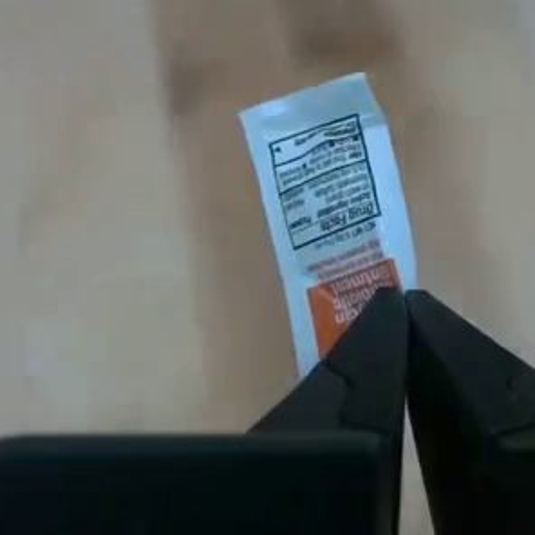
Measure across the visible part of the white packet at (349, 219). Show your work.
Actual size ≈ 2.8 cm
Endpoints: (272, 237), (404, 207)
Size in pixels = √((404 − 272)² + (237 − 207)²) = 135 px
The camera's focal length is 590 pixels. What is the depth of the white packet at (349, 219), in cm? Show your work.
Depth = focal length × actual size ÷ size in pixels = 590 × 2.8 ÷ 135 = 12.2 cm
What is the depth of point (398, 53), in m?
0.194
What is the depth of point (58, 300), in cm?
15.0
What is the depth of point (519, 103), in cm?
19.0
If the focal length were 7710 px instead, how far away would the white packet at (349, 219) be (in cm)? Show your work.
Depth = focal length × actual size ÷ size in pixels = 7710 × 2.8 ÷ 135 = 159.9 cm
